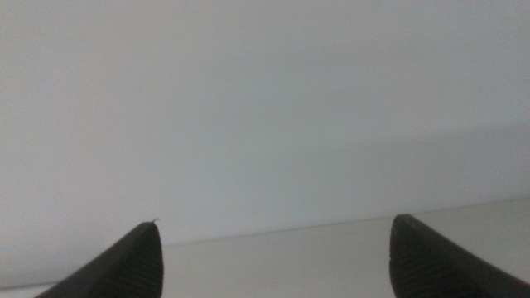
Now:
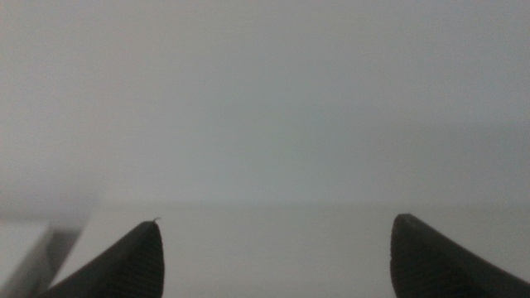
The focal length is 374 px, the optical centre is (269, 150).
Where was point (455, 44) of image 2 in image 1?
[432, 66]
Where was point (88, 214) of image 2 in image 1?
hidden
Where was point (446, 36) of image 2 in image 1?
[422, 60]
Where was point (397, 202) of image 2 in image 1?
[390, 214]
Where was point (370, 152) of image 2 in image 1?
[360, 174]
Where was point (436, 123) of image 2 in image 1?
[421, 140]
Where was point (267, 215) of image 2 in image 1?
[269, 246]
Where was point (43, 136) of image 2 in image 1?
[45, 205]
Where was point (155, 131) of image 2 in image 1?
[151, 185]
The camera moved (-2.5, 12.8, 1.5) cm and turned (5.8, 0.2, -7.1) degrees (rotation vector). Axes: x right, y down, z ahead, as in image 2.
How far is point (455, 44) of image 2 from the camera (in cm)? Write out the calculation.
In image 1: (432, 66)
Lens distortion: small
Corrected for the turn = (432, 66) rotated by (-5.8, -0.2, 7.1) degrees = (435, 125)
Disparity in y = 125 − 44 = 81 px
Pixels from centre = 125 − 150 = -25 px
Depth = (focal length × move down − pixels from centre × move ahead) ÷ disparity = (374 × 12.8 − (-25) × 1.5) ÷ 81 = (4787.2 − (-37.5)) ÷ 81 = 4824.7 ÷ 81 = 59.6 cm
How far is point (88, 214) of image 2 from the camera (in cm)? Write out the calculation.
In image 1: hidden, so can't triangulate
Estimated depth ≈ 66.0 cm
